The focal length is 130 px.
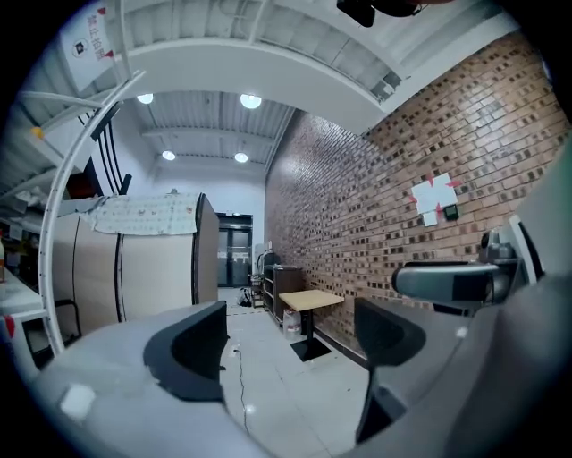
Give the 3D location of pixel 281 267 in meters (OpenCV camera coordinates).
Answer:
(-0.171, 0.538, 2.134)

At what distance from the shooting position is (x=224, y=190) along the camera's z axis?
5.447m

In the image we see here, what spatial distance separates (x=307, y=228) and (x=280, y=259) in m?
1.684

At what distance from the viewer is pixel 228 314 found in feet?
8.169

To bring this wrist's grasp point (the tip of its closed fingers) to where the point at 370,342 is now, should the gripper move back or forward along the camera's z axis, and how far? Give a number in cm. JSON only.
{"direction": "back", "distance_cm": 5.1}

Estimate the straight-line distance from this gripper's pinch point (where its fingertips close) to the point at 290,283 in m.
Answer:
2.108

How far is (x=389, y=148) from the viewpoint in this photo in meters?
0.934

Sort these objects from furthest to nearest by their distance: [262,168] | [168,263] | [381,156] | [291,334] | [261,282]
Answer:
[262,168], [261,282], [291,334], [381,156], [168,263]

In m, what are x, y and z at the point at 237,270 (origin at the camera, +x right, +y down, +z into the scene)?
(-2.198, 1.495, 5.145)

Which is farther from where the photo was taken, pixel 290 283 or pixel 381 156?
pixel 290 283

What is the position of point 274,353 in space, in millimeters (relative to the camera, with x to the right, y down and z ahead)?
(-208, 1475, 1331)

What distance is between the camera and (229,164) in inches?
222.80

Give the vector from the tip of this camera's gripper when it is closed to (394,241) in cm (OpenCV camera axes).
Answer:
(82.3, 0.6, 83.1)

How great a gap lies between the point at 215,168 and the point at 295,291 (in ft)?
20.429

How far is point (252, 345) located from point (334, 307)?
4.009 ft

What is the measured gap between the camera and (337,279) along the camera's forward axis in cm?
156.0

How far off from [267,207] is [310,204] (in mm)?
3448

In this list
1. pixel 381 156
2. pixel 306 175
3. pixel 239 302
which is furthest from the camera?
pixel 239 302

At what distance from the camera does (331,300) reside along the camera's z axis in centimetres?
137.7

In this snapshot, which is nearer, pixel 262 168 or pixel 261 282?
pixel 261 282

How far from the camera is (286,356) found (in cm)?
127.8

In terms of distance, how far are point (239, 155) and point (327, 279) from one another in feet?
17.381

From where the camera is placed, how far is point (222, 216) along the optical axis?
5287 mm

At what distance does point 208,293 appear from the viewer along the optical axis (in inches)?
50.17

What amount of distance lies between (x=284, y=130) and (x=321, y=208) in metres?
3.715

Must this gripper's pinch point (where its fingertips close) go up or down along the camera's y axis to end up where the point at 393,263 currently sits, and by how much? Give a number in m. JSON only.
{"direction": "down", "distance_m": 0.188}
